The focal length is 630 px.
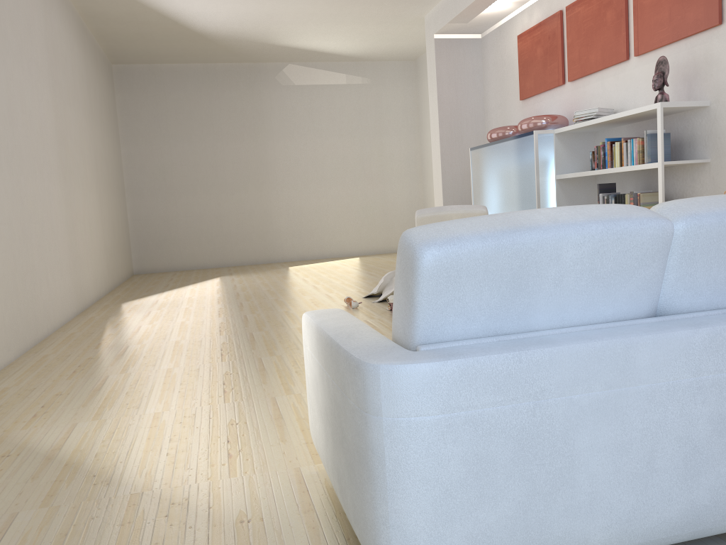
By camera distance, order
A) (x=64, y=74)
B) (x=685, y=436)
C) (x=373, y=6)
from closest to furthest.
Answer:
(x=685, y=436) → (x=64, y=74) → (x=373, y=6)

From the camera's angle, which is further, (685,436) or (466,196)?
(466,196)

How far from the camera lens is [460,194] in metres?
9.08

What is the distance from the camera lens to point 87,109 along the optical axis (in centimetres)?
798

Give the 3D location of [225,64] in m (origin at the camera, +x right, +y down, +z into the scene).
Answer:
(-2.43, -3.65, 11.06)

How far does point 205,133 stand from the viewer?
11.1m

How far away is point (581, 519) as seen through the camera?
1.37 meters

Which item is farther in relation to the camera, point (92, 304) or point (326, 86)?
point (326, 86)

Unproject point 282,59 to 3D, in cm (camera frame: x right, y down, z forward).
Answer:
(-141, -375, 1106)

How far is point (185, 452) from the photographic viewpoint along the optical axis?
242cm

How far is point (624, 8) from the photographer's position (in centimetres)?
587

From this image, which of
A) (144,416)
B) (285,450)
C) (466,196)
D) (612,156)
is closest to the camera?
(285,450)

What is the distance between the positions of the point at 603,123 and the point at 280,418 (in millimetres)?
4435

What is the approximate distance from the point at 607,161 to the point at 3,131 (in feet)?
16.4

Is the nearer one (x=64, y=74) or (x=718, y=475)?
(x=718, y=475)

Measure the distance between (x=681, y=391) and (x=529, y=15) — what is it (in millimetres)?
7194

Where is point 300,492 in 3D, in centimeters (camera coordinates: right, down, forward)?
(-20, 70, 201)

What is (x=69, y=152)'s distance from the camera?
672 cm

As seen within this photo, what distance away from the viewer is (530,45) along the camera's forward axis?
7576 millimetres

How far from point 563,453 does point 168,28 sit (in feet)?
29.5

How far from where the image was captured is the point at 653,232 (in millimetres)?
1444

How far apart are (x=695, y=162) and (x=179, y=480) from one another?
15.3ft

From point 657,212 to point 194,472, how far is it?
1.71 metres
